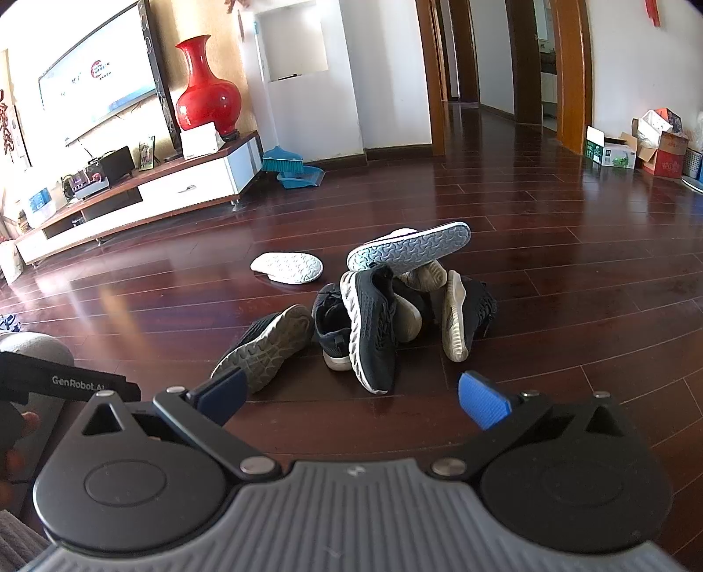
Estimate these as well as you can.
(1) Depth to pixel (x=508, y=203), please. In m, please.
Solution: approx. 1.129 m
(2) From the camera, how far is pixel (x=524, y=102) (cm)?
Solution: approx. 242.0 cm
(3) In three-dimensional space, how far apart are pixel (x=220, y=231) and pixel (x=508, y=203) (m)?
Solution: approx. 1.188 m
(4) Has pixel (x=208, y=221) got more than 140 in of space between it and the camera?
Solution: no
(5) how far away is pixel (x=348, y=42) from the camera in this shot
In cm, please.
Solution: approx. 134.8 cm
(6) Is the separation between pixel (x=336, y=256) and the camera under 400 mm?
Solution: no
